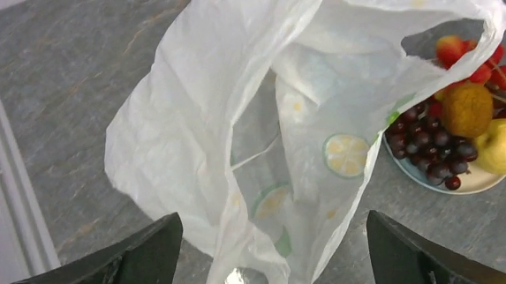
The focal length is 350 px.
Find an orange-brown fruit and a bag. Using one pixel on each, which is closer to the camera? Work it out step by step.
Orange-brown fruit: pixel (467, 103), depth ≈ 40.4 cm
Bag: pixel (249, 131), depth ≈ 50.0 cm
Comparison: 40.4 < 50.0
Closer: orange-brown fruit
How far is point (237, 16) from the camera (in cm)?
33.8
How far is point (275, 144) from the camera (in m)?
0.50
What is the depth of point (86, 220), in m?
0.47
